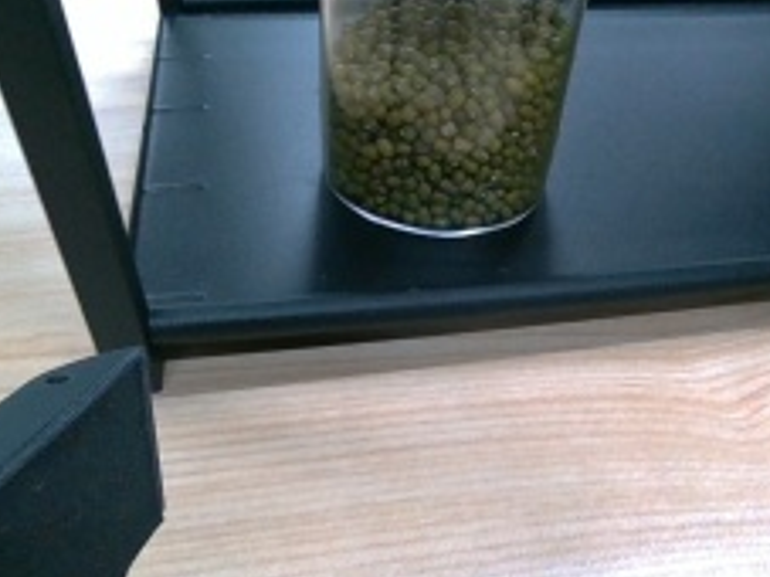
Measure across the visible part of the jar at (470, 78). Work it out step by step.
Actual size ~ 6.0 cm
Edges: (323, 78), (568, 78)
Size in pixels = 568 - 323 = 245 px
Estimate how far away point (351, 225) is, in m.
0.193
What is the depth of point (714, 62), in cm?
28.7
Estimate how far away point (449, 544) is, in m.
0.138
